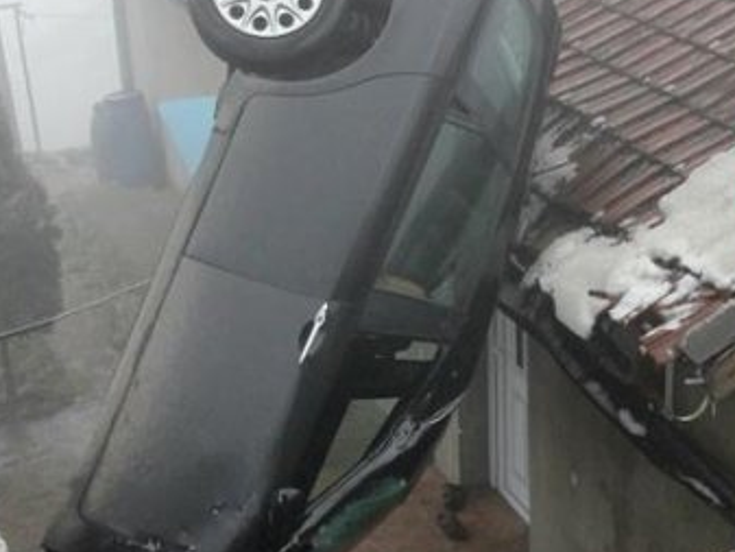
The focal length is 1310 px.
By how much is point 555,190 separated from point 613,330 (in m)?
1.17

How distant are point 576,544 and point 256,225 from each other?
2.81m

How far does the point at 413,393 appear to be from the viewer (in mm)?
5264

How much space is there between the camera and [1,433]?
1118 cm

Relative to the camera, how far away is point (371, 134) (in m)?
5.04

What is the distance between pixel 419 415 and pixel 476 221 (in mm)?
828

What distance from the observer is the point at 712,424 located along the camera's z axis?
5140 mm

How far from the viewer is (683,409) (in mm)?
4518

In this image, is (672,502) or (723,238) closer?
(723,238)

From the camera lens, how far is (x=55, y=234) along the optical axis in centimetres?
1264

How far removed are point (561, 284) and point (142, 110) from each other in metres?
12.6

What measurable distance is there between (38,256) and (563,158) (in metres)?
7.81

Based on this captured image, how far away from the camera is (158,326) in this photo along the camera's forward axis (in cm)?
523

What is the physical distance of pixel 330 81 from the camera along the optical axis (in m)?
5.16

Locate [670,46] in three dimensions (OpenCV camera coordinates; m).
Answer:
(1.39, -1.05, 5.94)

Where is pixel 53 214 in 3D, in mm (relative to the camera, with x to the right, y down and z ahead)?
(-3011, -587, 12848)

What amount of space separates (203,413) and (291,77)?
1375 mm

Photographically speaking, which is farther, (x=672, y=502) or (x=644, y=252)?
(x=672, y=502)

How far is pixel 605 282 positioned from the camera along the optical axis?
15.8ft

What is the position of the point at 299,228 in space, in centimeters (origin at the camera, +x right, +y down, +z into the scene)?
(-25, -18, 499)
